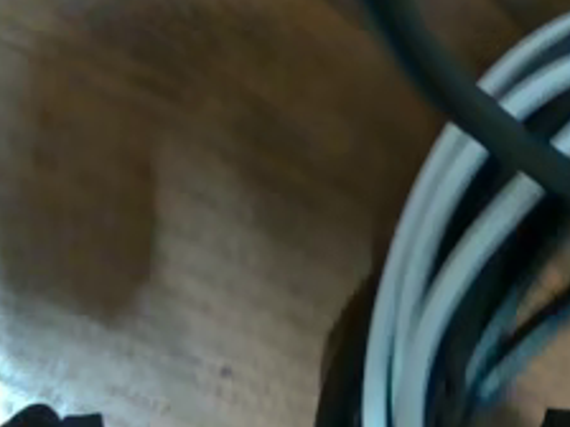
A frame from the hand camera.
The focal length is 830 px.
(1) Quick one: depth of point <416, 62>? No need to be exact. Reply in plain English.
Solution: The depth is 11 cm.
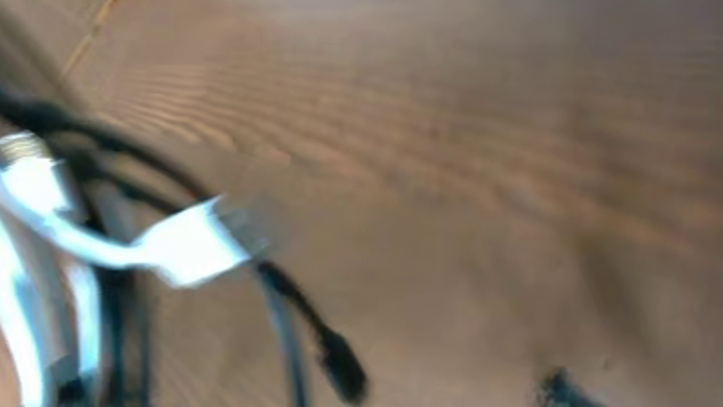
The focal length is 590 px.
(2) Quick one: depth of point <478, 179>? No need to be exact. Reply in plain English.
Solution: The depth is 32 cm.
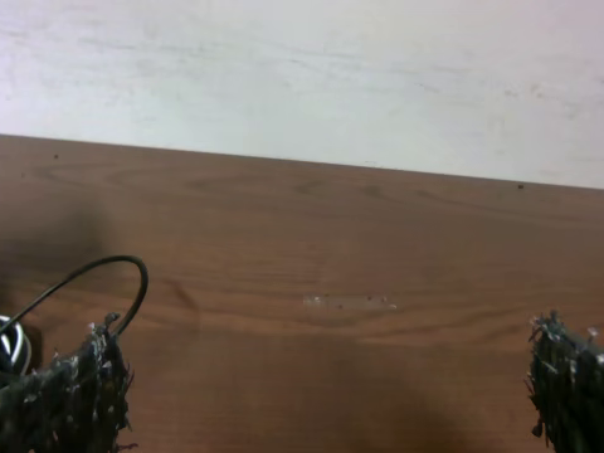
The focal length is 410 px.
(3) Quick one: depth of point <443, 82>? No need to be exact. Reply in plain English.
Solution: The depth is 55 cm.
